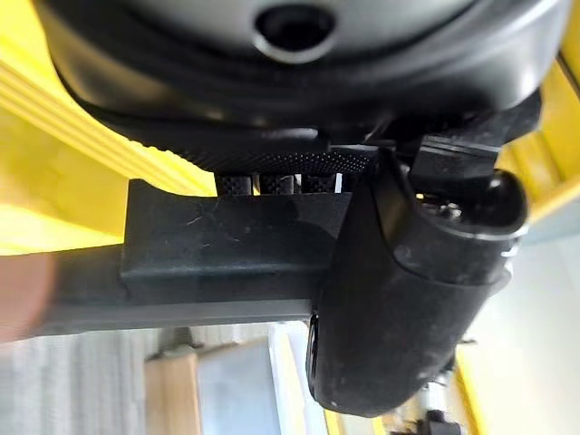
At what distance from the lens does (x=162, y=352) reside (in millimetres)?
919

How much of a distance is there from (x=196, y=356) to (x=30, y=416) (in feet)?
1.27

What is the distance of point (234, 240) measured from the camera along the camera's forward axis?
3.79 inches

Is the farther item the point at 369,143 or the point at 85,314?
the point at 85,314

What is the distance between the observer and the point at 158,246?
9.9 cm

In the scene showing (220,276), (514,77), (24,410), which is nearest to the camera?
(514,77)

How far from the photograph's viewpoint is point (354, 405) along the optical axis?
0.323 feet

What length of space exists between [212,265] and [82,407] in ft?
2.96

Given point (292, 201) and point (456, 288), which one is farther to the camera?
point (292, 201)

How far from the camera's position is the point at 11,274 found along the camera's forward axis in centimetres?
10.8

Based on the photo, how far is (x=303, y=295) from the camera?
0.308ft

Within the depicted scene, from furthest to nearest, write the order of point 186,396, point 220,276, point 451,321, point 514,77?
point 186,396, point 220,276, point 451,321, point 514,77

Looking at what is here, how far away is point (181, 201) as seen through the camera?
0.362ft

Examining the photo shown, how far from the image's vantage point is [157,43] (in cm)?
4.4

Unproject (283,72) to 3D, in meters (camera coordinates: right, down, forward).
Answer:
(-0.003, -0.026, 0.047)

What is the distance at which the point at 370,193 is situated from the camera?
0.214ft

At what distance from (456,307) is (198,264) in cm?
7.8

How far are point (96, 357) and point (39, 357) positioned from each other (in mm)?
142

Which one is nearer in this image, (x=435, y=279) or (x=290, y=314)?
(x=435, y=279)

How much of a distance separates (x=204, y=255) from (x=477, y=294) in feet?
0.27

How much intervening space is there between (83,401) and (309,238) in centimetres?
92.5

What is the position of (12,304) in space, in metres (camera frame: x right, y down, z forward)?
(-0.114, 0.030, 0.106)

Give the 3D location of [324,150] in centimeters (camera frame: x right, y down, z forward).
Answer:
(0.5, -1.8, 6.3)
